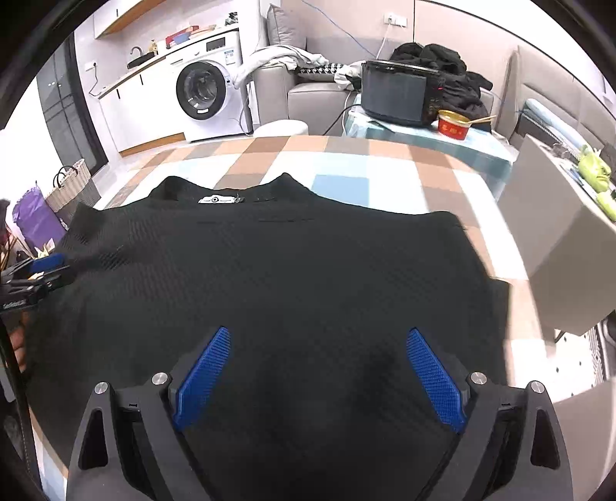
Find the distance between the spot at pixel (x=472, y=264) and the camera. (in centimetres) 15.5
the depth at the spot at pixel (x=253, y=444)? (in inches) 3.9
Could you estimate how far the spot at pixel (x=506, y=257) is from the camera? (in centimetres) 18.9
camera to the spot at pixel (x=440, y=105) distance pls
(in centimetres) 57.2
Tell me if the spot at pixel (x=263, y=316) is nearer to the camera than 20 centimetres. Yep.
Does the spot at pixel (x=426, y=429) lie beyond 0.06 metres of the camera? Yep.
